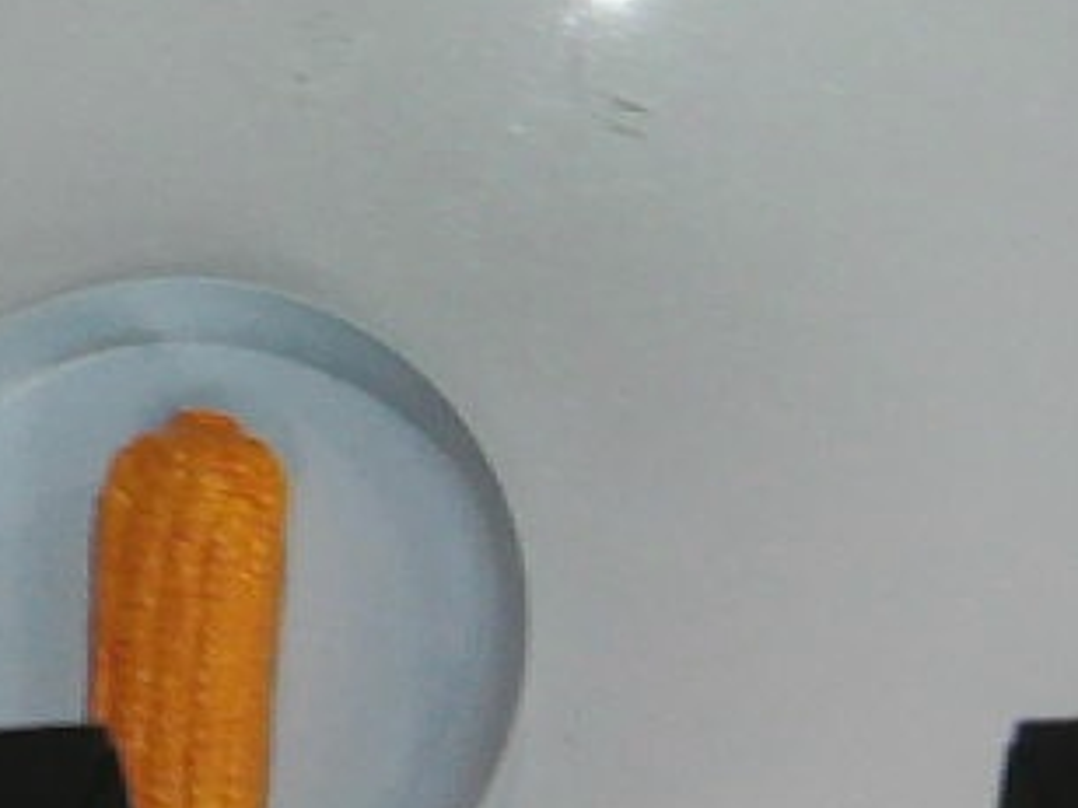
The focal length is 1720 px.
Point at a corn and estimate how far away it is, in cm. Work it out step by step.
Position in the image: (190, 533)
Endpoints: (87, 703), (266, 711)
Apparent span = √((266 − 87)² + (711 − 703)²) = 179 px
True span ≈ 4.1 cm
Depth = focal length × true span / apparent span = 1720 × 4.1 / 179 = 39.4 cm
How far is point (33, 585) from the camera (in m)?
0.440
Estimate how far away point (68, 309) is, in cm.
44.5
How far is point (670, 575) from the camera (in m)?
0.445
